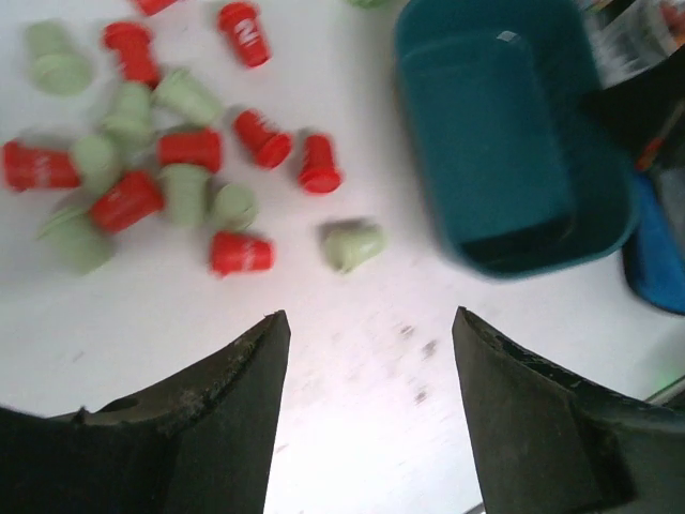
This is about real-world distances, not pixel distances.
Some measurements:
The straight-line distance between the spot at (10,154) and the spot at (264,149) is 7 inches.
The spot at (669,366) is more remote from the camera than the spot at (10,154) by 7 inches.
The camera is separated from the spot at (332,196) by 14 inches.
The distance between the lens and the spot at (518,253) is 15 inches.
The spot at (264,149) sits 13 inches from the camera.
The estimated depth of the spot at (668,156) from the camera is 11 inches.
